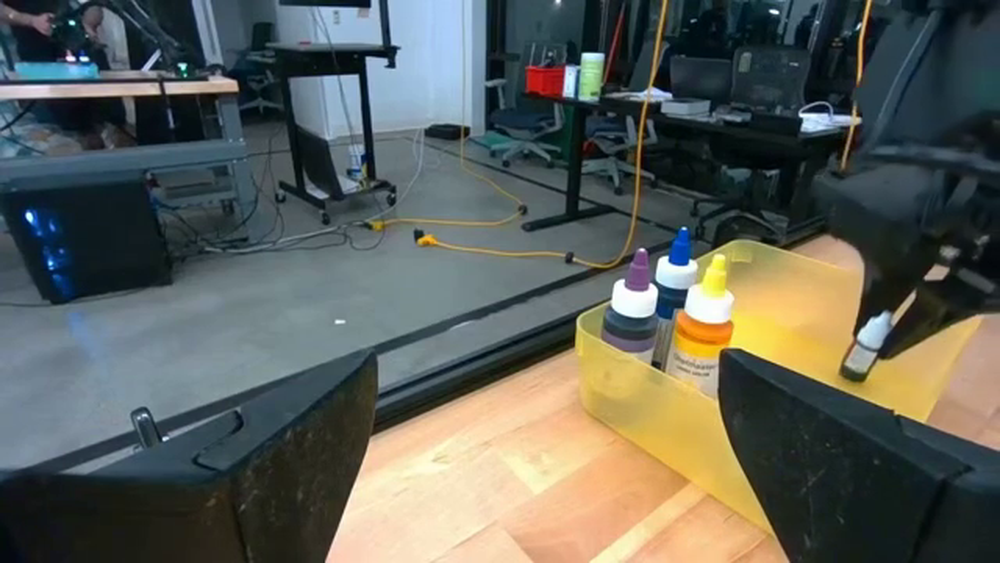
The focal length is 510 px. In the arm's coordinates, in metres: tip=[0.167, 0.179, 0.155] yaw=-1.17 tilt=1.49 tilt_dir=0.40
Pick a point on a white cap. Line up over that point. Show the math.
White cap: pixel (872, 335)
Going straight down, the gripper lands: below the image
Gap right in the image ~ 0.245 m
Gap up in the image ~ 0.208 m
Image right, in the arm's axes = (cos(yaw), sin(yaw)) = (cos(-1.17), sin(-1.17)) = (0.390, -0.921)
Image up, in the arm's axes = (-sin(yaw), cos(yaw)) = (0.921, 0.390)
Move = gap right * image right + gap up * image up = 0.245 * (0.390, -0.921) + 0.208 * (0.921, 0.390) = (0.287, -0.145) m
Target = tip + move = (0.167, 0.179) + (0.287, -0.145) = (0.454, 0.034) m
Distance to move = sqrt(0.287**2 + (-0.145)**2) = 0.322 m
Lined up before moving (within 0.02 m)? 0.322 >= 0.02, so no
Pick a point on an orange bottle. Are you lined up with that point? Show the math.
Orange bottle: pixel (703, 333)
Going straight down, the gripper lands: below the image
Gap right in the image ~ 0.112 m
Gap up in the image ~ 0.172 m
Image right, in the arm's axes = (cos(yaw), sin(yaw)) = (cos(-1.17), sin(-1.17)) = (0.390, -0.921)
Image up, in the arm's axes = (-sin(yaw), cos(yaw)) = (0.921, 0.390)
Move = gap right * image right + gap up * image up = 0.112 * (0.390, -0.921) + 0.172 * (0.921, 0.390) = (0.202, -0.036) m
Target = tip + move = (0.167, 0.179) + (0.202, -0.036) = (0.369, 0.143) m
Distance to move = sqrt(0.202**2 + (-0.036)**2) = 0.205 m
Lined up (within 0.02 m)? 0.205 >= 0.02, so no
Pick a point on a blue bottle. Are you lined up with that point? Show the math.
Blue bottle: pixel (675, 279)
Going straight down, the gripper lands: below the image
Gap right in the image ~ 0.109 m
Gap up in the image ~ 0.223 m
Image right, in the arm's axes = (cos(yaw), sin(yaw)) = (cos(-1.17), sin(-1.17)) = (0.390, -0.921)
Image up, in the arm's axes = (-sin(yaw), cos(yaw)) = (0.921, 0.390)
Move = gap right * image right + gap up * image up = 0.109 * (0.390, -0.921) + 0.223 * (0.921, 0.390) = (0.248, -0.013) m
Target = tip + move = (0.167, 0.179) + (0.248, -0.013) = (0.415, 0.166) m
Distance to move = sqrt(0.248**2 + (-0.013)**2) = 0.248 m
Lined up (within 0.02 m)? 0.248 >= 0.02, so no
